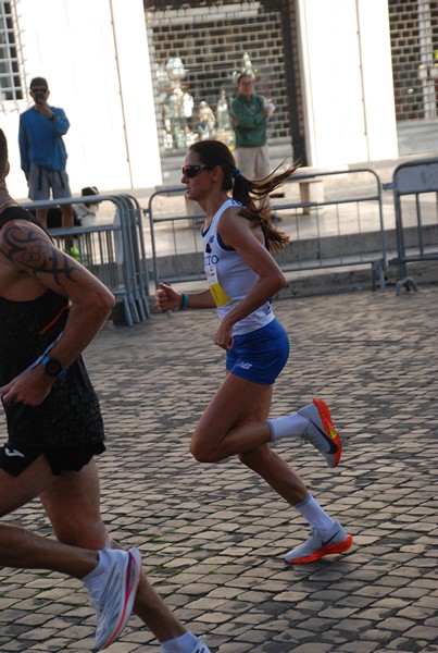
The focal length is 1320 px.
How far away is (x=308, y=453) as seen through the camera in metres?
7.11

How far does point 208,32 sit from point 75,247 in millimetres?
12725

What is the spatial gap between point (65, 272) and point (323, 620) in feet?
5.08

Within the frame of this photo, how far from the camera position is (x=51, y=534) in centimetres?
600

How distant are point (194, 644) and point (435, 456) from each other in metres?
2.89

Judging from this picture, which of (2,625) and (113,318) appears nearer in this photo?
(2,625)

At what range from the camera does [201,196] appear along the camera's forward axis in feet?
18.1

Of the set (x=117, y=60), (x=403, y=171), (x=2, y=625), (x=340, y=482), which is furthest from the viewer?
(x=117, y=60)

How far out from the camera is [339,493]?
6.20 meters

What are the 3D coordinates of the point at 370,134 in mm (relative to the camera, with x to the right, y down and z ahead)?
(2725, -3460, 23750)

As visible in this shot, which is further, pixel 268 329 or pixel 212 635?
pixel 268 329

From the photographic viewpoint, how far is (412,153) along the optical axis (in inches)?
972

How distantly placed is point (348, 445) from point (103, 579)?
335 cm

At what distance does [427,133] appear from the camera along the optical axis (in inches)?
989

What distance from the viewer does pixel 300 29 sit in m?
23.4

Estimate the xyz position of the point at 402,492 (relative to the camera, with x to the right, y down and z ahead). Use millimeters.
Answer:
(851, 768, 6098)

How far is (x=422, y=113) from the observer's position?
2519 cm

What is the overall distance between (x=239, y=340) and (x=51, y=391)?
1.50 metres

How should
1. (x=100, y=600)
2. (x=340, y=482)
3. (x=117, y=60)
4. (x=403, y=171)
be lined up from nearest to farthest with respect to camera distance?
(x=100, y=600), (x=340, y=482), (x=403, y=171), (x=117, y=60)

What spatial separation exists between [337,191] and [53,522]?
16844 mm

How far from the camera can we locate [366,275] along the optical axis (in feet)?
46.2

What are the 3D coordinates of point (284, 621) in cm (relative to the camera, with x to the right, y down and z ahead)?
(23, 102, 456)

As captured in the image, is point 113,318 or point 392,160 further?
point 392,160
